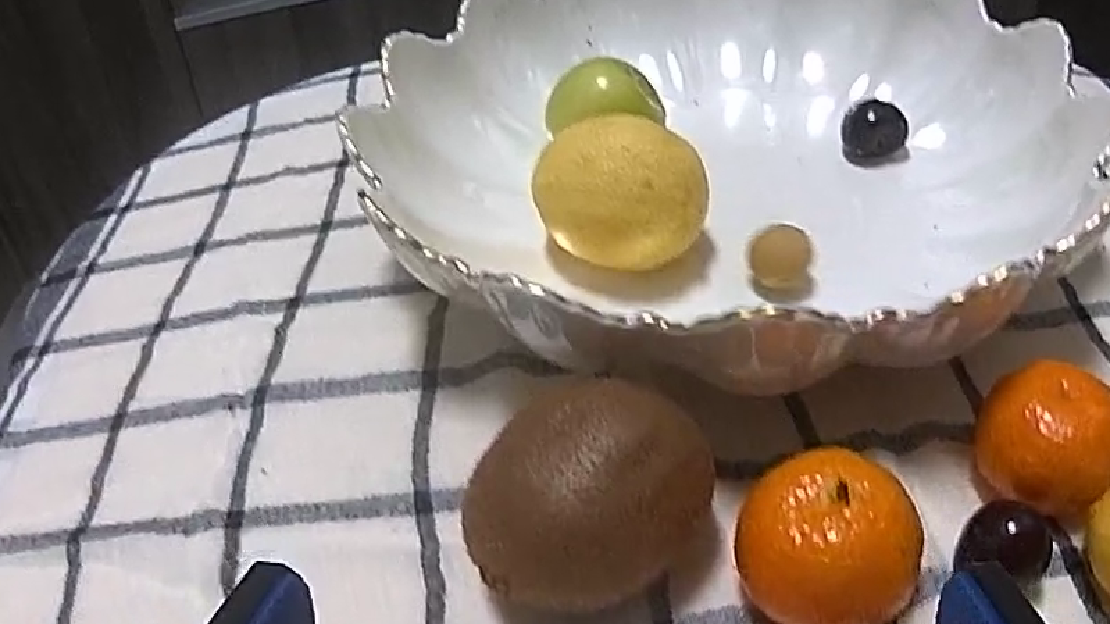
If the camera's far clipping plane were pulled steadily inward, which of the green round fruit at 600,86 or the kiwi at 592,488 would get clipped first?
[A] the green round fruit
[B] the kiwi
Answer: A
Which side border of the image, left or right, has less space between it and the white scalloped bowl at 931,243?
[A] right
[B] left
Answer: A
